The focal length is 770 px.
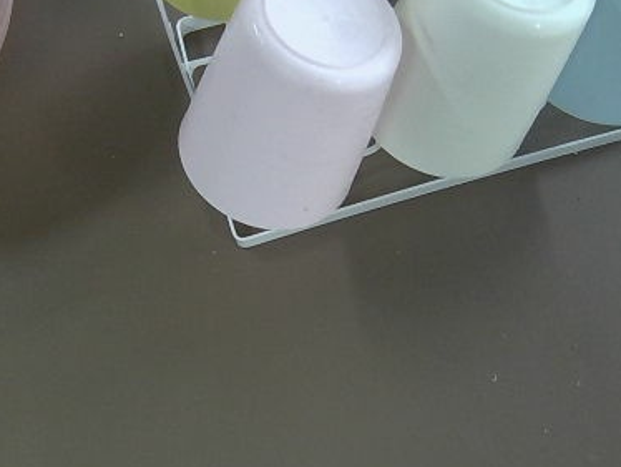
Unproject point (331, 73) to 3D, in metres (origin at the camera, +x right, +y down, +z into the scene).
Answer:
(0.007, -0.051, 0.249)

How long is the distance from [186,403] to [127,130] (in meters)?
0.149

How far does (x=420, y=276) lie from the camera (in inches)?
15.46

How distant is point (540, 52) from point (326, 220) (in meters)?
0.161

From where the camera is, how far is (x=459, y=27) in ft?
0.858

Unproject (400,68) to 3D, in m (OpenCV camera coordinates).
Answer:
(0.033, -0.060, 0.286)

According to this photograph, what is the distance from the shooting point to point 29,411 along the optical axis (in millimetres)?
377

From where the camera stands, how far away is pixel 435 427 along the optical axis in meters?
0.373

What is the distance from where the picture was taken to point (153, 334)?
38.6cm

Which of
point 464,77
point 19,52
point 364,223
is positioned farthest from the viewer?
point 19,52

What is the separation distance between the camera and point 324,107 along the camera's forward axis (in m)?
0.257

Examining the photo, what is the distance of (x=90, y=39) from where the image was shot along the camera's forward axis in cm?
43.1

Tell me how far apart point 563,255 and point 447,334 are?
7.2 cm

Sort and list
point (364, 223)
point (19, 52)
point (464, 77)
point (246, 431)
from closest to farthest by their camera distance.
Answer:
1. point (464, 77)
2. point (246, 431)
3. point (364, 223)
4. point (19, 52)

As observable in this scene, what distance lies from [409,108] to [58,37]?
9.15 inches

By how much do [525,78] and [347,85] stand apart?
0.067 m

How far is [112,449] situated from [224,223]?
0.126 metres

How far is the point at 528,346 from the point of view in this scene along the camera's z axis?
383mm

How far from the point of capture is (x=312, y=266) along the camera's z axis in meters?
0.395

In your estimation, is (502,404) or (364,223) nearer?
(502,404)

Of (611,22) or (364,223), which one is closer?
(611,22)

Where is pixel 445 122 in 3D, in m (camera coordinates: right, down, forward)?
(0.051, -0.042, 0.293)
